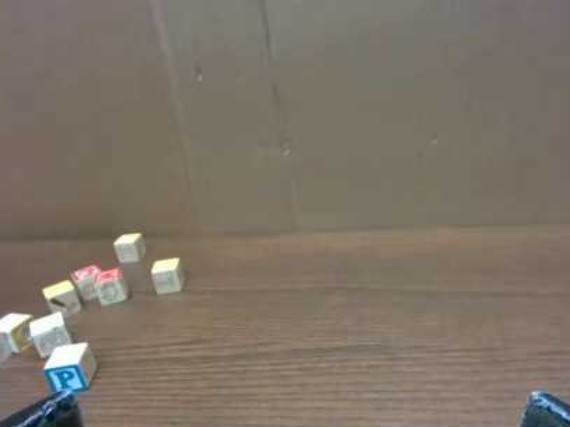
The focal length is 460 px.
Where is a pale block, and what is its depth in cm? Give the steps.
Pixel: (48, 331)
Edge pixels: (33, 341), (65, 329)
Span in pixels = sqrt((65 - 33)**2 + (341 - 329)**2) = 34 px
Actual span ~ 3.1 cm
Depth = focal length * actual span / span in pixels = 460 * 3.1 / 34 = 41.9 cm
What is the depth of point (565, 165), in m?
0.537
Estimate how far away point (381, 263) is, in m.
0.536
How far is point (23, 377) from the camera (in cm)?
42.6
